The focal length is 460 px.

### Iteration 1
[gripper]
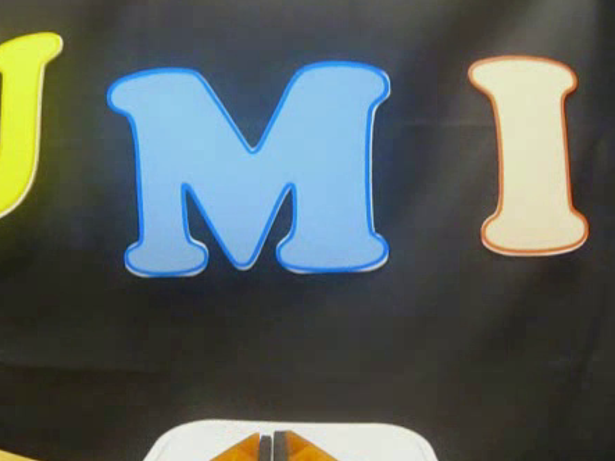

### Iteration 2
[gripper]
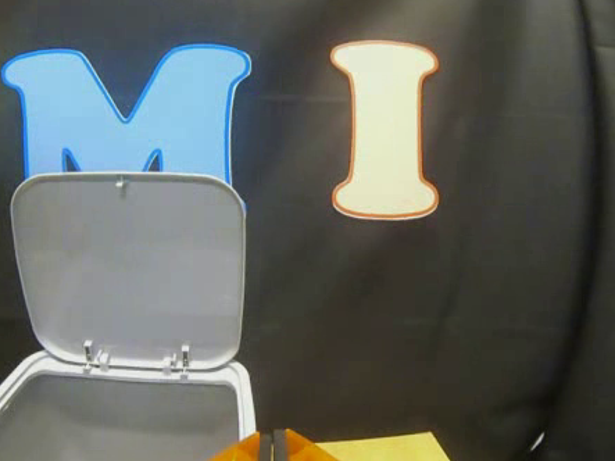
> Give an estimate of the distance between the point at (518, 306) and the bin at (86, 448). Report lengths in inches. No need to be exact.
About 28 in
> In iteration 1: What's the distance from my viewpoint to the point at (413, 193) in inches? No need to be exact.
About 21 in
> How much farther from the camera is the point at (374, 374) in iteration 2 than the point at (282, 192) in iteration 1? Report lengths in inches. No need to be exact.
7 in
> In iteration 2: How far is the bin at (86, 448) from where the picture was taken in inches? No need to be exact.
About 14 in
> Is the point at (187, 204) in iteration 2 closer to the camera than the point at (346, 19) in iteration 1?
Yes
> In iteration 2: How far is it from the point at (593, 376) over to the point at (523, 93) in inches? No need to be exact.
About 22 in
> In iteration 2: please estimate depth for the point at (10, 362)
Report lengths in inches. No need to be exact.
About 22 in
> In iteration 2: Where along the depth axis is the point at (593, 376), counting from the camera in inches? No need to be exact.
About 24 in
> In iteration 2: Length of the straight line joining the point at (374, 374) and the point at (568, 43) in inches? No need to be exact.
About 30 in
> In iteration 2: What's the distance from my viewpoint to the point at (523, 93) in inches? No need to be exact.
About 26 in
